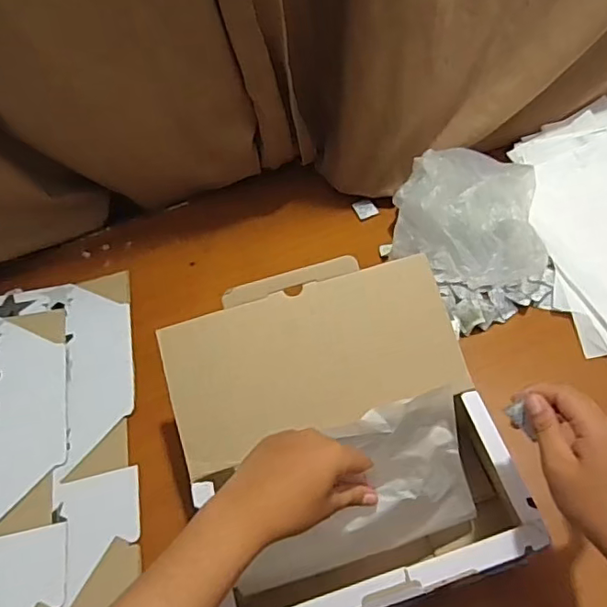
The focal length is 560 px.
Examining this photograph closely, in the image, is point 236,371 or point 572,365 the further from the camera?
point 572,365

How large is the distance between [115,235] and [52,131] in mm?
212

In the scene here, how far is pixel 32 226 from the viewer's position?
2.593 ft

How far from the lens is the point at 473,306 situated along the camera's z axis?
66.1cm

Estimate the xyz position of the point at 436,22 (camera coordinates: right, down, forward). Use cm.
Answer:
(14.7, -30.9, 60.2)

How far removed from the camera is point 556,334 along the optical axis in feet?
2.179

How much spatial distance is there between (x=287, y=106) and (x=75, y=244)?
376 millimetres

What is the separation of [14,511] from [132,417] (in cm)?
14.7

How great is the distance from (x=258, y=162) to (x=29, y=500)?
0.507 m

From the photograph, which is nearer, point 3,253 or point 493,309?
point 493,309

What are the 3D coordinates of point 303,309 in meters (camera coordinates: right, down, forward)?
(0.001, 0.006, 0.552)

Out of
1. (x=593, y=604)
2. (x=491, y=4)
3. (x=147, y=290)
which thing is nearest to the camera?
(x=593, y=604)

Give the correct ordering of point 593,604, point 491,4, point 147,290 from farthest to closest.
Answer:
1. point 147,290
2. point 491,4
3. point 593,604

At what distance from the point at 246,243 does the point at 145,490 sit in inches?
13.95

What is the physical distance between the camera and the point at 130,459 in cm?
64.0

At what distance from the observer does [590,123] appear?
78.1 centimetres

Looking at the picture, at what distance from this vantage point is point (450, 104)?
2.348 ft

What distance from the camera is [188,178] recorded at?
2.524 ft

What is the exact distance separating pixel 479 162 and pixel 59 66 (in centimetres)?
48.3

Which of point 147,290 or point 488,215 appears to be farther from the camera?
point 147,290

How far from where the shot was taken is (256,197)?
846 mm

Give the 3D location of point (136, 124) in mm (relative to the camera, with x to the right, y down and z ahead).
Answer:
(-199, -215, 681)

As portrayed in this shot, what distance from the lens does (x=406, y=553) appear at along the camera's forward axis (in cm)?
54.9
